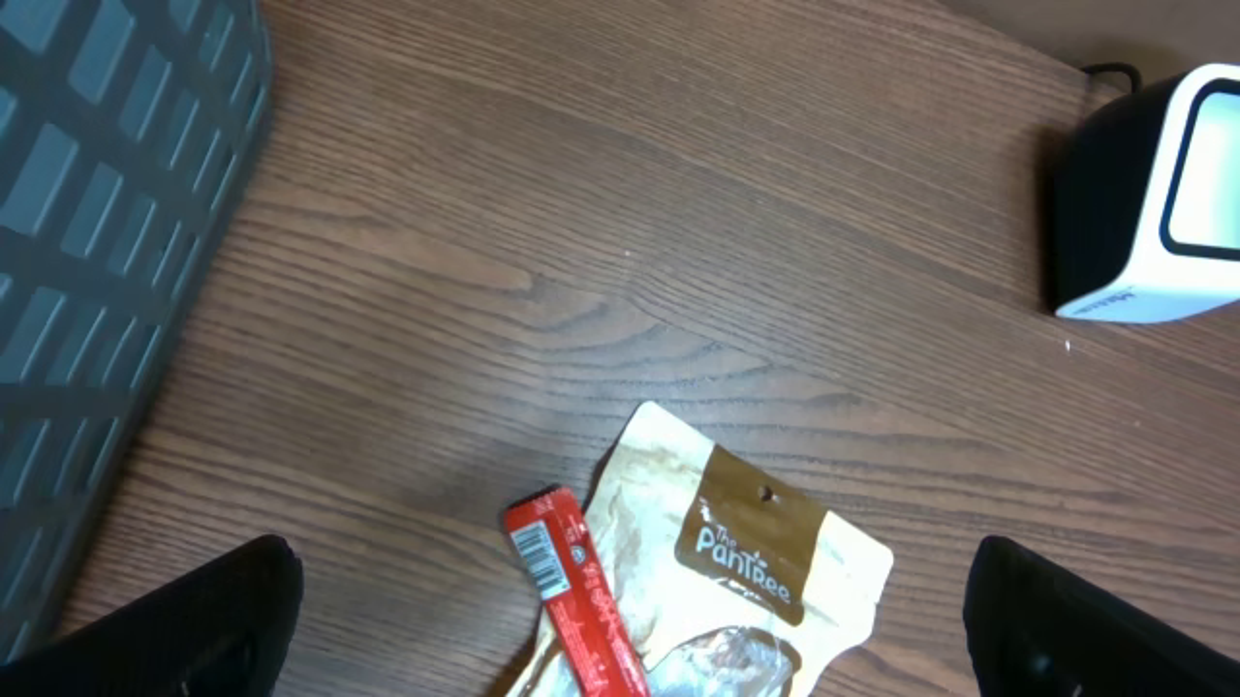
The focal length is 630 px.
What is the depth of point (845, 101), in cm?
36.1
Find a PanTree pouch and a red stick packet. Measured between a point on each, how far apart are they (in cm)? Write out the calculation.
PanTree pouch: pixel (746, 577), depth ≈ 28.7 cm
Red stick packet: pixel (545, 521), depth ≈ 28.2 cm
Difference in the image plane ≈ 9.5 cm
Depth difference = 28.7 − 28.2 = 0.5 cm
Straight-line distance = √(difference in the image plane² + depth difference²) = √(9.5² + 0.5²) = 9.5 cm
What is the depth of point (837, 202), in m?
0.351
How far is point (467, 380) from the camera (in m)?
0.297
